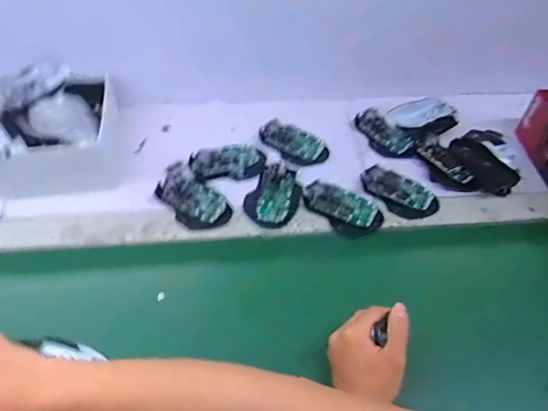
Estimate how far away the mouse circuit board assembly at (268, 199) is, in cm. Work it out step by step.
Edge pixels: (293, 170), (257, 224)
True span ≈ 9.3 cm
Span in the image = sqrt((293 - 257)^2 + (224 - 170)^2) = 65 px
Focal length ≈ 480 px
Distance from the camera = focal length * true span / span in the image = 480 * 9.3 / 65 = 68.7 cm
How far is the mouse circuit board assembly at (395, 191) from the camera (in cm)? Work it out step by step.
Edge pixels: (360, 174), (436, 212)
True span ≈ 12.3 cm
Span in the image = sqrt((436 - 360)^2 + (212 - 174)^2) = 85 px
Distance from the camera = focal length * true span / span in the image = 480 * 12.3 / 85 = 69.5 cm
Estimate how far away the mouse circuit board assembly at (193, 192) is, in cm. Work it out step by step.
Edge pixels: (165, 169), (226, 223)
True span ≈ 11.4 cm
Span in the image = sqrt((226 - 165)^2 + (223 - 169)^2) = 81 px
Distance from the camera = focal length * true span / span in the image = 480 * 11.4 / 81 = 67.6 cm
